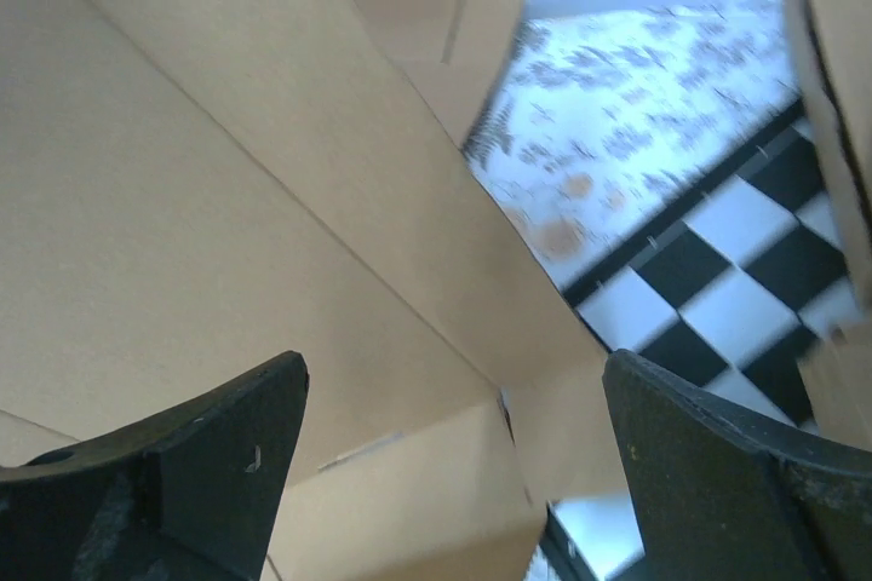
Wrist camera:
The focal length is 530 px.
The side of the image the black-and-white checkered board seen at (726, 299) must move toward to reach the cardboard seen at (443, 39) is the left.
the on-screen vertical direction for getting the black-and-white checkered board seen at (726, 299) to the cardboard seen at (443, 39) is up
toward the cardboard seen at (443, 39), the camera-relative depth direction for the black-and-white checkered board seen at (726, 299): farther
